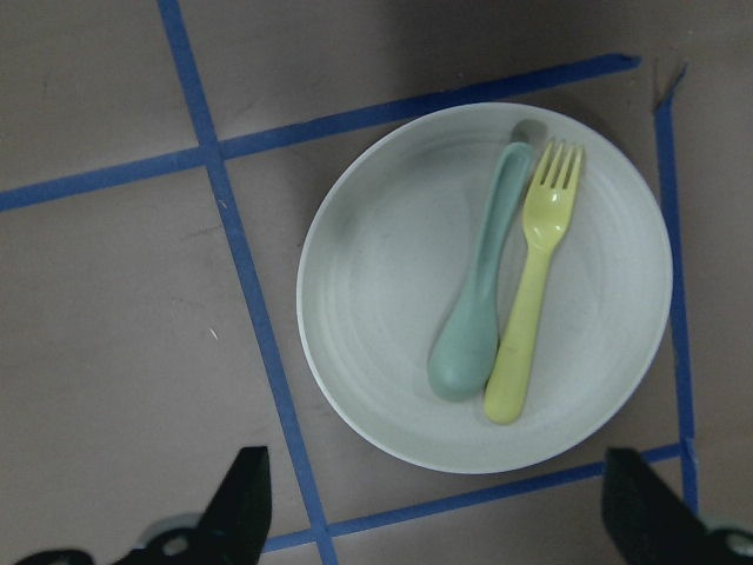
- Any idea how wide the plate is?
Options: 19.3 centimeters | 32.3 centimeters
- 19.3 centimeters
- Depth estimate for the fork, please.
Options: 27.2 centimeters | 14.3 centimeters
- 27.2 centimeters
